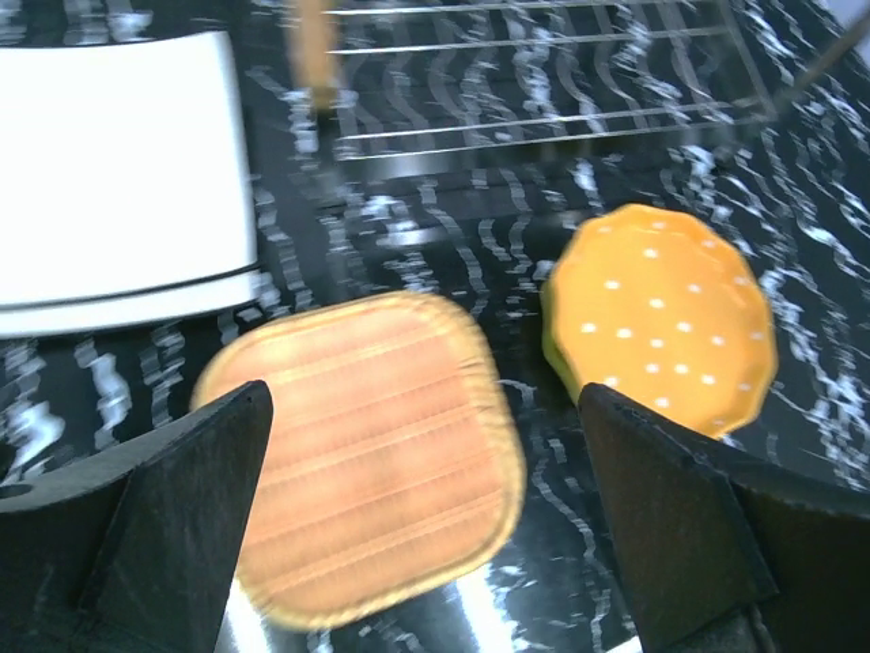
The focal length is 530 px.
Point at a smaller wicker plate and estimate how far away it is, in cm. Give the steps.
Position in the image: (390, 489)
Opposite edges: (325, 309), (401, 600)
Size in pixels = sqrt((401 - 325)^2 + (600 - 309)^2) = 301 px
Real size: about 20.0 cm
Depth = focal length * real size / size in pixels = 530 * 20.0 / 301 = 35.2 cm
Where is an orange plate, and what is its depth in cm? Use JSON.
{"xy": [657, 309], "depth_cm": 43.1}
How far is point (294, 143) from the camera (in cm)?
45.8
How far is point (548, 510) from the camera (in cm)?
40.1
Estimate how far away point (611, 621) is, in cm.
38.5
